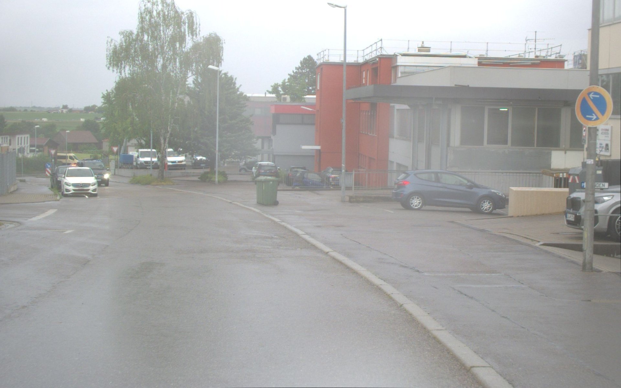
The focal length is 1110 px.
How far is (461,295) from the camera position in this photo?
44.1 feet

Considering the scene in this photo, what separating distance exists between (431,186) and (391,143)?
36.5 m

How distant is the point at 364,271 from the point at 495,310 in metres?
4.39

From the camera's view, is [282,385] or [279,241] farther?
[279,241]

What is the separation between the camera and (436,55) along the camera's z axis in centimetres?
7466

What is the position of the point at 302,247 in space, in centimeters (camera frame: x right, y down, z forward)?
(-11, 113, 2182)

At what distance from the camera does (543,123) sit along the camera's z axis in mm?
53333

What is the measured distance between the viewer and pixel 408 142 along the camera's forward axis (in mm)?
70650

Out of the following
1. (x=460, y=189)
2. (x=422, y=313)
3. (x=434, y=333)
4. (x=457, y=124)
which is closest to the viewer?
(x=434, y=333)

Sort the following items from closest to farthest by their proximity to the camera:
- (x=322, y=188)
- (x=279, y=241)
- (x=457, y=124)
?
1. (x=279, y=241)
2. (x=457, y=124)
3. (x=322, y=188)

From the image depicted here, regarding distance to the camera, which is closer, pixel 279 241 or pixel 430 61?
pixel 279 241

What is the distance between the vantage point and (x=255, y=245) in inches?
895

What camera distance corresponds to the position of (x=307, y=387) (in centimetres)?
795

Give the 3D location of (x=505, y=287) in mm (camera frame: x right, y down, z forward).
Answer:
(2529, 1253, 14260)

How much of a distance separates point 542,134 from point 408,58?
19.8 meters

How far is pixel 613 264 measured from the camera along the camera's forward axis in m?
17.6

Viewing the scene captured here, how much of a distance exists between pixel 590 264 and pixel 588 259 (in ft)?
2.17

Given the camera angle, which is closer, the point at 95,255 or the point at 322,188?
the point at 95,255

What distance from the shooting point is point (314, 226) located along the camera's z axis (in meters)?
27.9

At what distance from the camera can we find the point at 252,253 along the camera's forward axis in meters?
20.1

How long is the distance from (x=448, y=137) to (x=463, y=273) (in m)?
40.3

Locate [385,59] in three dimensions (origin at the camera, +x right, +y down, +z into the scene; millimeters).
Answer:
(5396, -9115, 78001)

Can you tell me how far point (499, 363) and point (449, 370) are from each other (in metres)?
0.39
